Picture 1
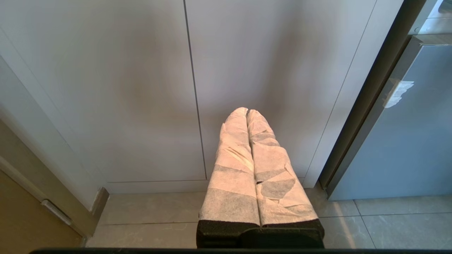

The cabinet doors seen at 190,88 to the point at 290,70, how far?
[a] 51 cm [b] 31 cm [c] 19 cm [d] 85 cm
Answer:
b
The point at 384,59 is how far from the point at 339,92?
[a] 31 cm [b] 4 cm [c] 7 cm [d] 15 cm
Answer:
d
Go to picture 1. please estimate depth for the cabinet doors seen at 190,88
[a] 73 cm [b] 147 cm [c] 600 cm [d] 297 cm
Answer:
a
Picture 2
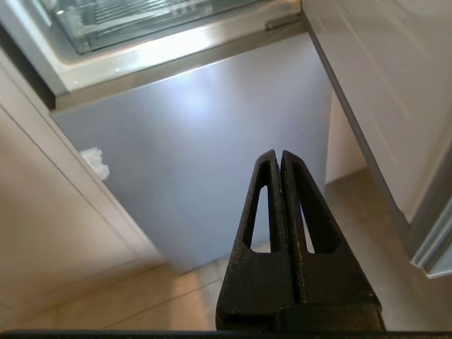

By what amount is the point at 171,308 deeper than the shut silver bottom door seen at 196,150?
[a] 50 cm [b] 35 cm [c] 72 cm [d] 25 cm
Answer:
b
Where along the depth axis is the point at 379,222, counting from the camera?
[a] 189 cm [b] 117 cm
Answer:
b
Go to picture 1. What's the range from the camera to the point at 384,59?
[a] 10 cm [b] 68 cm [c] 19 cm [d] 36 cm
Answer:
b
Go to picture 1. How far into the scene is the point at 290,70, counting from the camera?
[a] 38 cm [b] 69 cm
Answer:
b
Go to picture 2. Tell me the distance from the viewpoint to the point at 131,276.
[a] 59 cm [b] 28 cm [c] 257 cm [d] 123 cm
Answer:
d
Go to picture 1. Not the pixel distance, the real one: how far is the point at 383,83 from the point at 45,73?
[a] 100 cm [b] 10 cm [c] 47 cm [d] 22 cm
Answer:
a
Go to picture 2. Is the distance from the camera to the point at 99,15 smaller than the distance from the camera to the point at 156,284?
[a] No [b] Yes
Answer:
b
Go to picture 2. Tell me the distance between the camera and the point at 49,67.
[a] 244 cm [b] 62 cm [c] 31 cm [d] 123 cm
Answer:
b
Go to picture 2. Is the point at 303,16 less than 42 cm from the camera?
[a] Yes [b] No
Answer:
b
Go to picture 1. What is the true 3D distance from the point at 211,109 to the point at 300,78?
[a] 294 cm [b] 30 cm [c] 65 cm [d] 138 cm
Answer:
b
